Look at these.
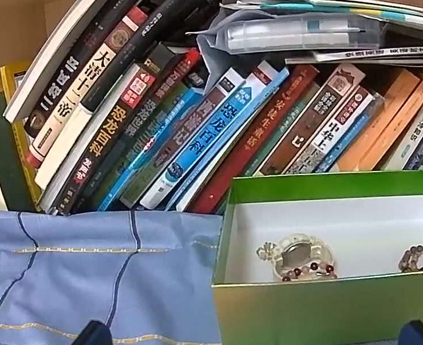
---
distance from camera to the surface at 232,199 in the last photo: 16.0 inches
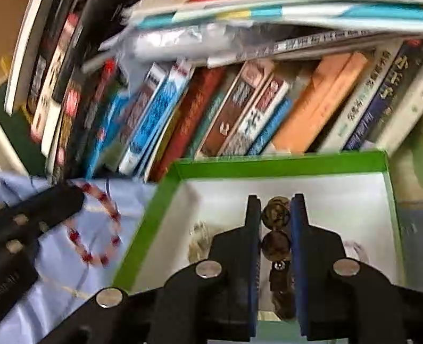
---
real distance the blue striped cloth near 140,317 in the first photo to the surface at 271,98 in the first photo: 11.0 inches
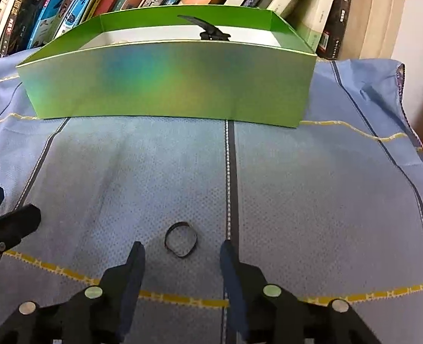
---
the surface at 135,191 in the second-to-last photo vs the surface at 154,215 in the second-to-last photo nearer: the surface at 154,215 in the second-to-last photo
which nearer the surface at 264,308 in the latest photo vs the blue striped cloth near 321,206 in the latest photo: the surface at 264,308 in the latest photo
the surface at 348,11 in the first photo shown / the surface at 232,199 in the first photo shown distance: 9.5 inches
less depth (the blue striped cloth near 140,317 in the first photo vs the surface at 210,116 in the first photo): the blue striped cloth near 140,317 in the first photo
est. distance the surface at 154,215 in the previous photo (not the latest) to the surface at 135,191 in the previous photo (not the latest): 4.4 inches
